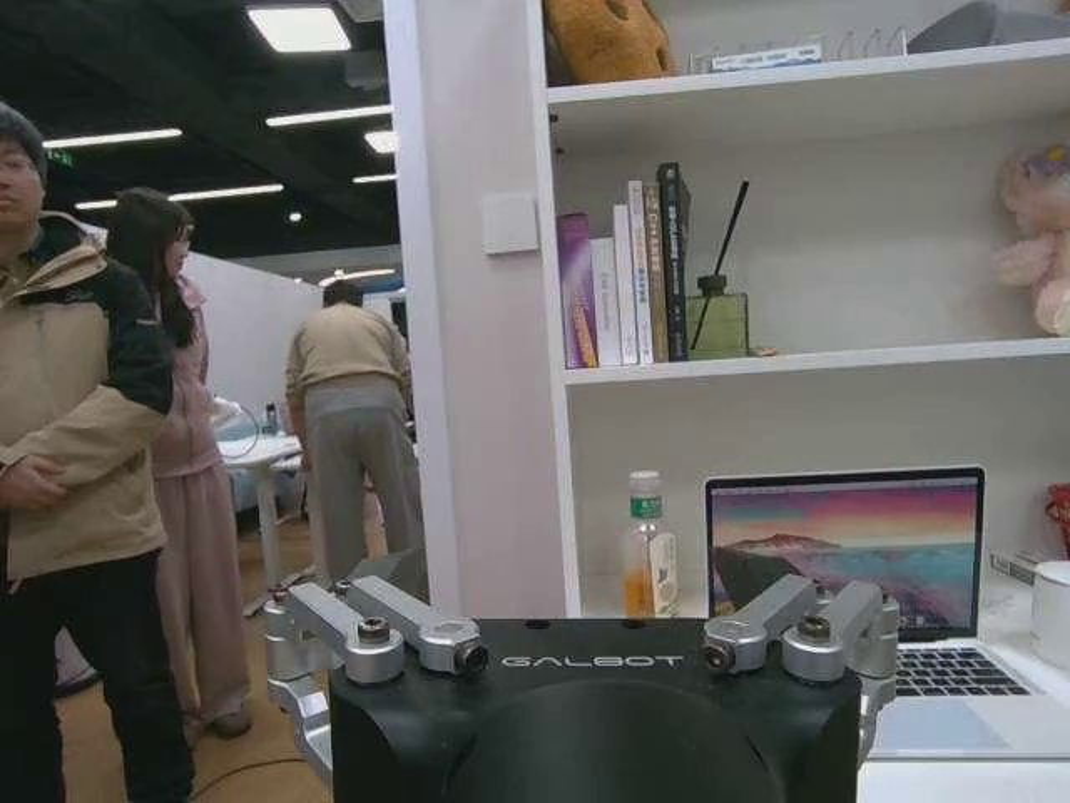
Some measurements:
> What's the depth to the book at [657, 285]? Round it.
86 centimeters
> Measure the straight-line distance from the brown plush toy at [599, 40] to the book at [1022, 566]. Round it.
93 centimeters
